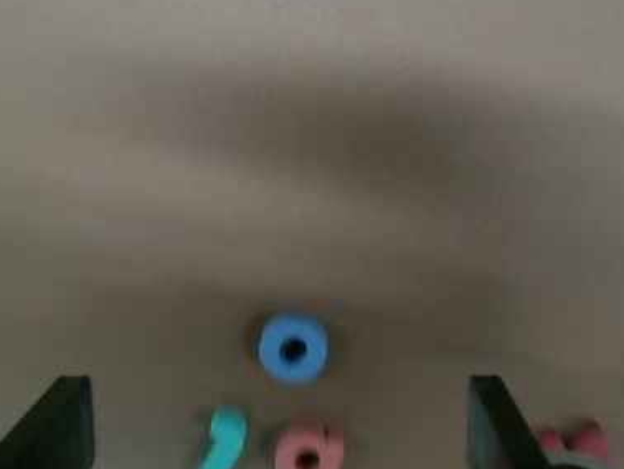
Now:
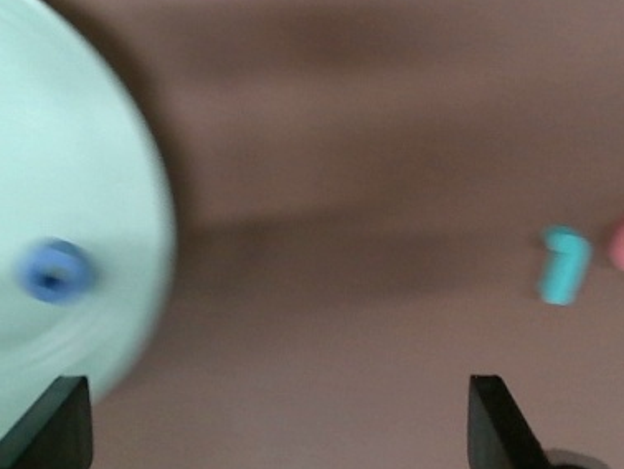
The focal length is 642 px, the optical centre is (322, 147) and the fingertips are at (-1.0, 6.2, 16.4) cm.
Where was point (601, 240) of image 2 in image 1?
[264, 439]
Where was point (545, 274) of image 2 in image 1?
[199, 463]
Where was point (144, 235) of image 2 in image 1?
out of view
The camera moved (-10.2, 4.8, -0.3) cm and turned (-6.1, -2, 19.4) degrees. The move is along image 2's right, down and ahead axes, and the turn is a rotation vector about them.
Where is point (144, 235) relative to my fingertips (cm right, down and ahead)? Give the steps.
Match in image 1: out of view, so can't triangulate
Depth ≈ 22.6 cm
Right of the camera = (x - centre x) × depth / focal length = (144 - 322) × 22.6 / 642 = -6.3 cm
Down from the camera = (y - centre y) × depth / focal length = (235 - 147) × 22.6 / 642 = 3.1 cm
From the fingertips = (right, down, depth) - fingertips = (-6.3, 3.1, 22.6) - (-1.0, 6.2, 16.4) = (-5.3, -3.1, 6.2) cm
If I closed now, would that point be between the fingertips? no
